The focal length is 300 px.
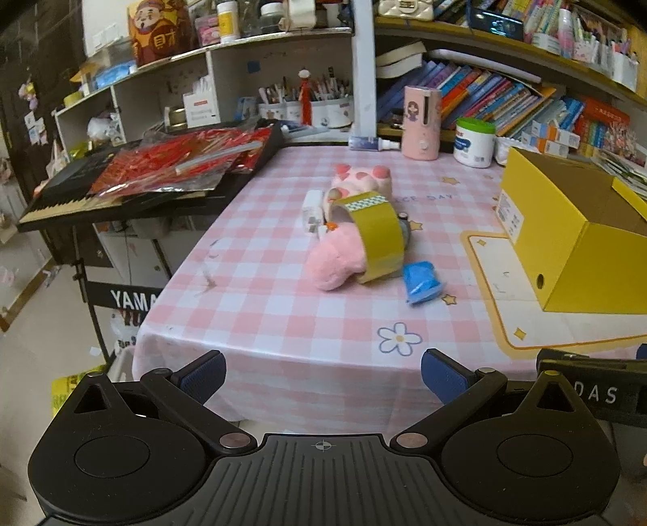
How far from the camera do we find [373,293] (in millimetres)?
312

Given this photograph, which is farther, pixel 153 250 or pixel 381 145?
pixel 153 250

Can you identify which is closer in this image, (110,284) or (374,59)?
(374,59)

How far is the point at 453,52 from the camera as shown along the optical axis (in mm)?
524

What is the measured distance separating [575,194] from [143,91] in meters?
1.302

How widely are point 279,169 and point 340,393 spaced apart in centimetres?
48.2

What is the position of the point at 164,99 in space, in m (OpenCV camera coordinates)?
(-0.630, -0.707, 0.911)

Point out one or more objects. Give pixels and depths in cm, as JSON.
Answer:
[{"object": "open yellow cardboard box", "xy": [566, 235], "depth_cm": 22.6}, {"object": "pink plush toy", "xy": [344, 259], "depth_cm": 29.6}, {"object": "white charger", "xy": [312, 211], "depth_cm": 37.3}, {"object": "pink checked table", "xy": [283, 316], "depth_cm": 29.6}, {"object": "blue wrapped packet", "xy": [421, 281], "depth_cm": 29.2}, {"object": "yellow tape roll", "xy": [378, 239], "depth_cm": 27.8}]

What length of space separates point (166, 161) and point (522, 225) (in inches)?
26.74

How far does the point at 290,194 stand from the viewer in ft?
1.643

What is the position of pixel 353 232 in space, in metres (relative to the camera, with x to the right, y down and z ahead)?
(0.028, -0.046, 0.290)

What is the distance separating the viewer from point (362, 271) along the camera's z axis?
301 mm

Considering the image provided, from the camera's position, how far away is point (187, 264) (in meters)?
0.370

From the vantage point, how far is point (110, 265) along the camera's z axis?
158.9 centimetres

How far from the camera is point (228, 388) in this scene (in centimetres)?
30.0

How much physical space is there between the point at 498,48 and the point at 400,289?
0.747 metres

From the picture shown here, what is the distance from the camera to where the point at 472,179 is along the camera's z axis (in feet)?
1.762

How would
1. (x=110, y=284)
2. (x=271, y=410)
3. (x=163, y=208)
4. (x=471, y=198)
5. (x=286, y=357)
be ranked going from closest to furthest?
(x=286, y=357)
(x=271, y=410)
(x=471, y=198)
(x=163, y=208)
(x=110, y=284)
